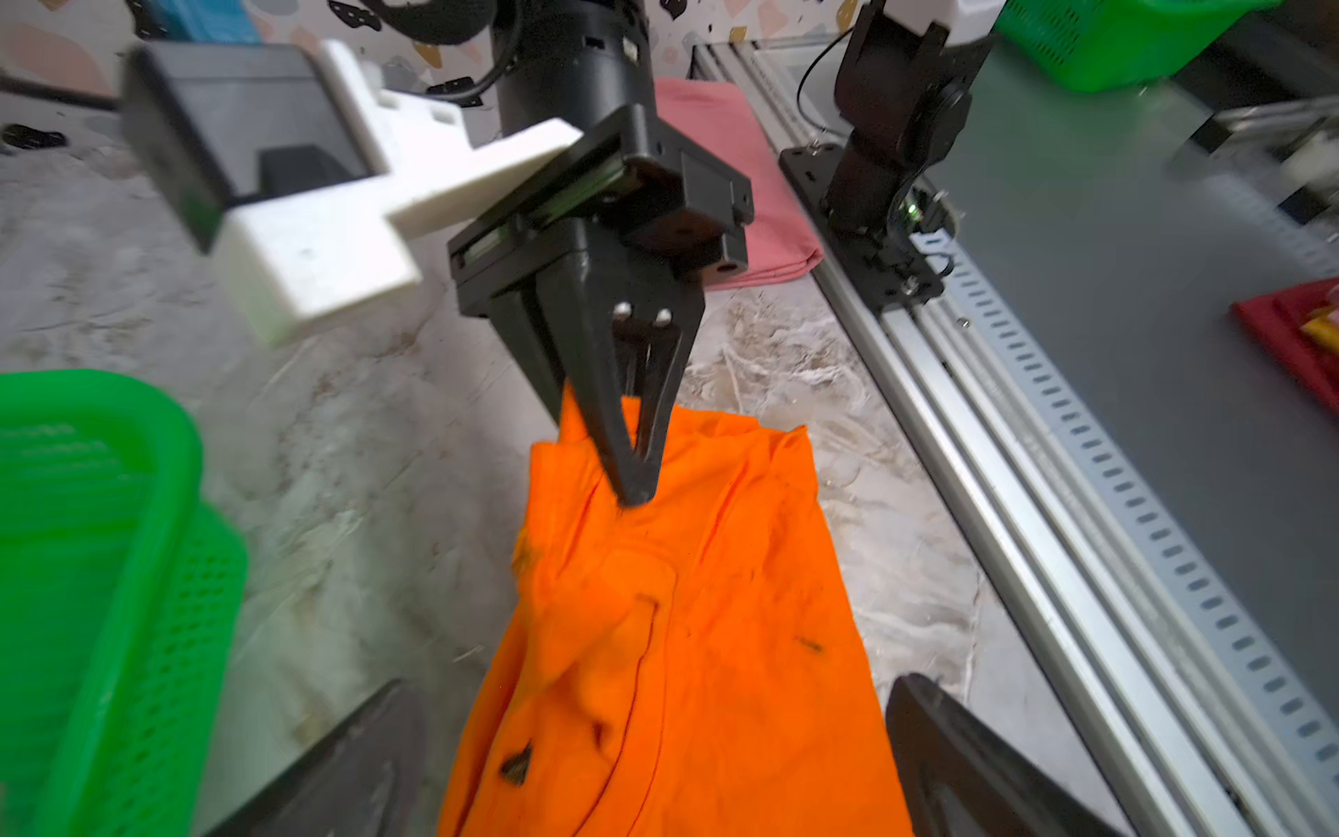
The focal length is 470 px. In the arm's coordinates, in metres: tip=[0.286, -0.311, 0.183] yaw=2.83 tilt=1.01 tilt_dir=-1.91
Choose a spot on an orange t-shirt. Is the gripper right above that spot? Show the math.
Orange t-shirt: pixel (694, 713)
Spot straight below the gripper: (650, 715)
Error right in the picture ≈ 0.022 m
Error up in the picture ≈ 0.001 m
Picture right, in the arm's axes = (cos(yaw), sin(yaw)) = (cos(2.83), sin(2.83)) = (-0.952, 0.307)
Picture up, in the arm's axes = (-sin(yaw), cos(yaw)) = (-0.307, -0.952)
Move = error right · picture right + error up · picture up = 0.022 · (-0.952, 0.307) + 0.001 · (-0.307, -0.952) = (-0.021, 0.006) m
New position = tip + move = (0.286, -0.311) + (-0.021, 0.006) = (0.265, -0.305) m
Distance to move = √((-0.021)² + 0.006²) = 0.022 m
Lined up (within 0.02 m)? 0.022 ≥ 0.02, so no
